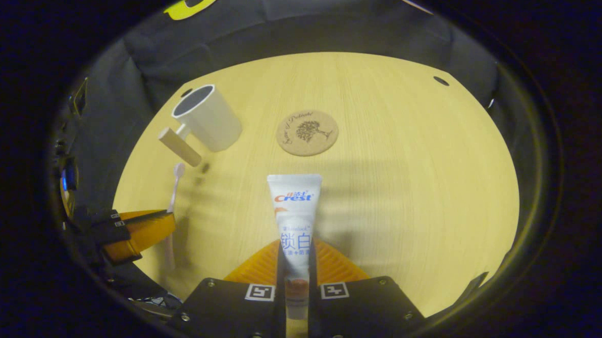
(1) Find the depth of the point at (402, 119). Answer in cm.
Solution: I'd say 21.7 cm.
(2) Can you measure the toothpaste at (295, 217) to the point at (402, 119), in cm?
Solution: About 23.6 cm, straight-line.
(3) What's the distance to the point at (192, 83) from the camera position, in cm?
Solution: I'd say 46.7 cm.
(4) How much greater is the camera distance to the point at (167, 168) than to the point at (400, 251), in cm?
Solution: Looks like 11.3 cm.
